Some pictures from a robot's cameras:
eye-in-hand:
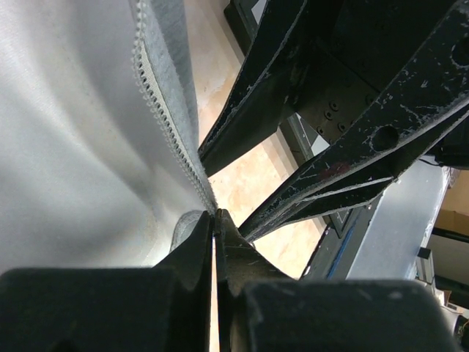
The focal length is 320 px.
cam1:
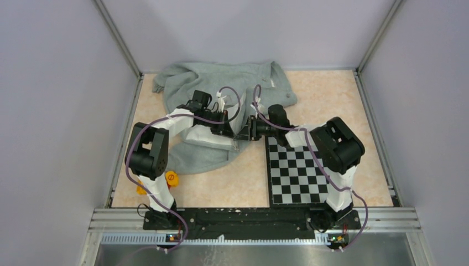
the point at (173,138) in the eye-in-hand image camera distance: 12.4 cm.
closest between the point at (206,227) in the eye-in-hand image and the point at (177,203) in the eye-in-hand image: The point at (206,227) in the eye-in-hand image.
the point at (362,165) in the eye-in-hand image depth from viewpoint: 11.7 cm.
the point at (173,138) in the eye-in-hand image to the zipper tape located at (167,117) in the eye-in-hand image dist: 1.0 cm.
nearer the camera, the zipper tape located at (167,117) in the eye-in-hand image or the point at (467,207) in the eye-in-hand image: The zipper tape located at (167,117) in the eye-in-hand image.
